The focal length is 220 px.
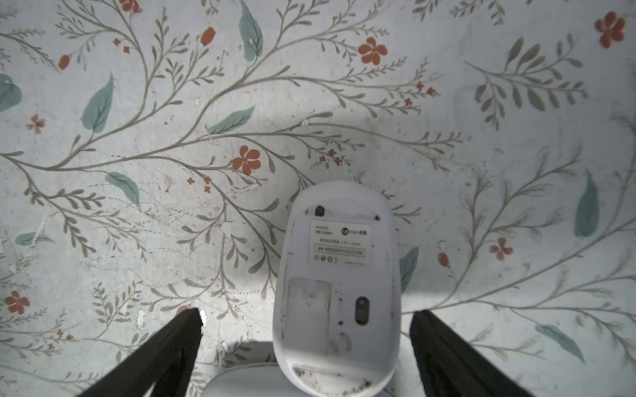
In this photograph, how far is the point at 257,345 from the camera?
0.13 m

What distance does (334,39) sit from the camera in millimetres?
124

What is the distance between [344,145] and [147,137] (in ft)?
0.37

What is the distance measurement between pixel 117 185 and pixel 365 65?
15.6 centimetres

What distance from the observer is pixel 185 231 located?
0.13 m

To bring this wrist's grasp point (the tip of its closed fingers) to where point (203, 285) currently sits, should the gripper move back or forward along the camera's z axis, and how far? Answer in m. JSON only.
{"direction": "forward", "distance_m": 0.037}

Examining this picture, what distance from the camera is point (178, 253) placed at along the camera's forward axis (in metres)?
0.13

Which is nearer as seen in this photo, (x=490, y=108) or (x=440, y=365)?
(x=440, y=365)

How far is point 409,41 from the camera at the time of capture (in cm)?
12.3

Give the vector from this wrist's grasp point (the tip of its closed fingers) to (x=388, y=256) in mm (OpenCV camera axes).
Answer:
(35, -25, 5)

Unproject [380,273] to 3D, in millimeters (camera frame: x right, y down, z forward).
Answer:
(32, 33, 100)

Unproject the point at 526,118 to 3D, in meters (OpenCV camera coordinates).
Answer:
(0.121, -0.040, 0.124)

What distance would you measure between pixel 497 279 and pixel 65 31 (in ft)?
0.92

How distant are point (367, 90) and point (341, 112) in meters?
0.02

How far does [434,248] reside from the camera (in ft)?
0.42

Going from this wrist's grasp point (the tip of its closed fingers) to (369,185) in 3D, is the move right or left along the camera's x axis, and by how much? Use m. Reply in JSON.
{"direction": "right", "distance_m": 0.034}

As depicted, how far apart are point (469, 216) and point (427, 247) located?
0.094ft

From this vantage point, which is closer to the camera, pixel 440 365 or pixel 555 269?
pixel 440 365

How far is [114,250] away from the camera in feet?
0.43

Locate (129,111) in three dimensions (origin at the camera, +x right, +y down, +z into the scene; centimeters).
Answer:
(-10.3, -4.5, 12.8)

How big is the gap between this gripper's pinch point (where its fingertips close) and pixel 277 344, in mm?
24

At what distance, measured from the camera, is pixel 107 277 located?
13.3 cm

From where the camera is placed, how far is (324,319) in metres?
0.10
